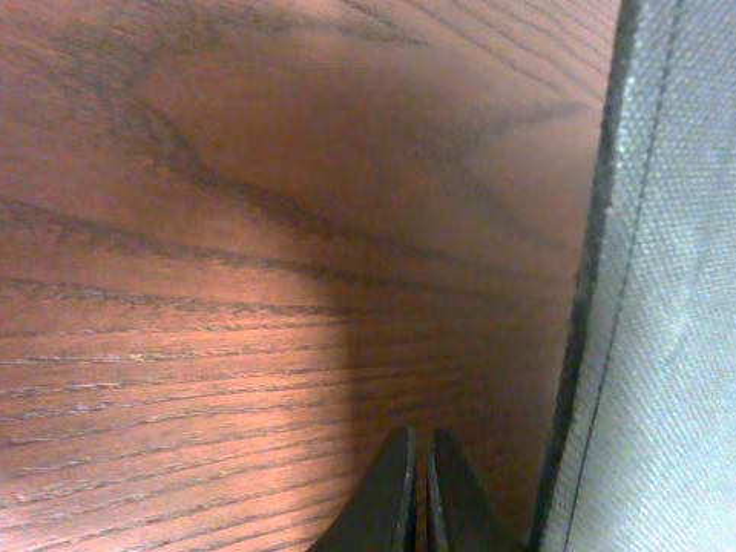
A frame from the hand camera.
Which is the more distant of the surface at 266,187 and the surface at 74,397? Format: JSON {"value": "surface at 266,187"}
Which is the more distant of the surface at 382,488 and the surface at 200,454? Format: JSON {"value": "surface at 200,454"}
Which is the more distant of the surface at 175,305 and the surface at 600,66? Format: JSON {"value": "surface at 600,66"}
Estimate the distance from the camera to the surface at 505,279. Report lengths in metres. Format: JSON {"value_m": 0.210}
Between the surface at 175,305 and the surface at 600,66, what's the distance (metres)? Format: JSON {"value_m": 0.232}
